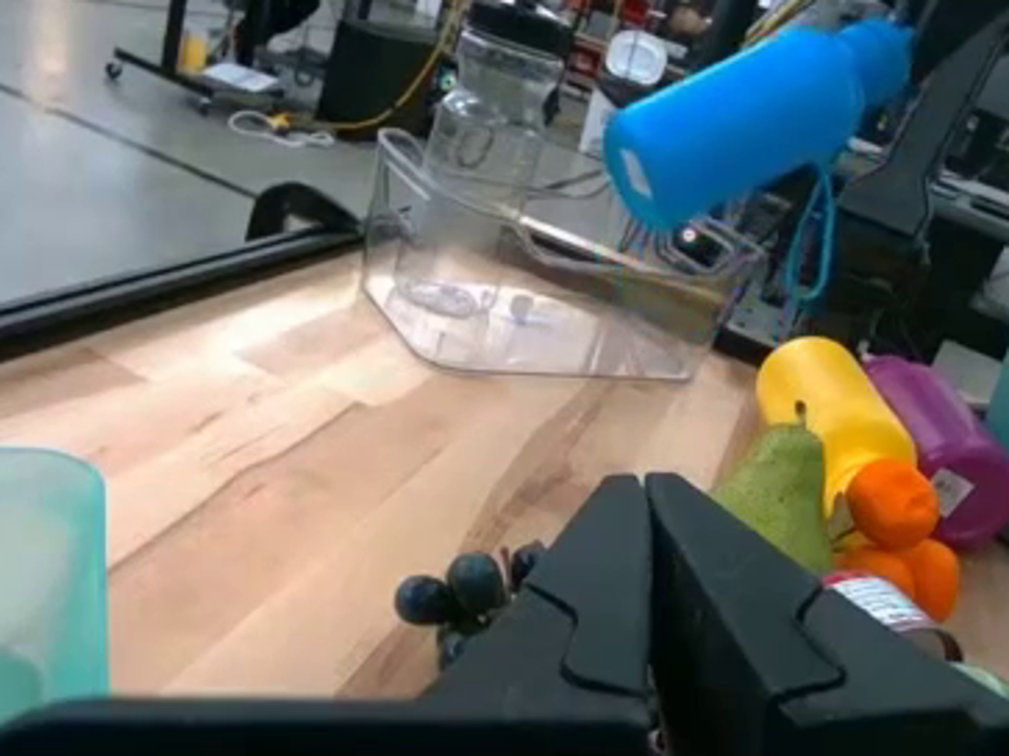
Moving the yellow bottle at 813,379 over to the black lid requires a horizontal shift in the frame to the left.
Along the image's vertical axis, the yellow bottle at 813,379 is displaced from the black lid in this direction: down.
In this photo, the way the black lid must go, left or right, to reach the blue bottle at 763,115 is right.
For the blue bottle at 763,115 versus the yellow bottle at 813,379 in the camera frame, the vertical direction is up.
